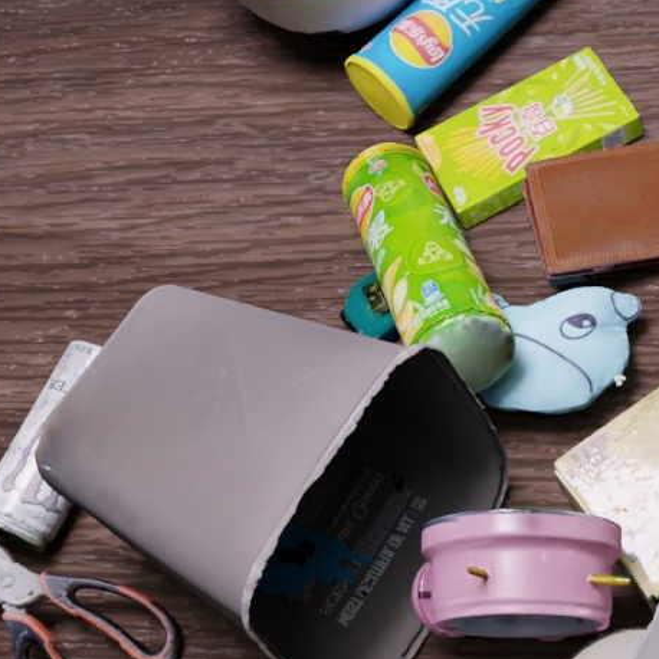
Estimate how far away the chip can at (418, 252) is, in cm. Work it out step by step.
Edge pixels: (364, 150), (484, 390)
True size across the view ≈ 18.7 cm
Size in the image = √((484 − 364)² + (390 − 150)²) = 268 px
Focal length ≈ 1320 px
Distance from the camera = focal length × true size ÷ size in the image = 1320 × 18.7 ÷ 268 = 92.1 cm
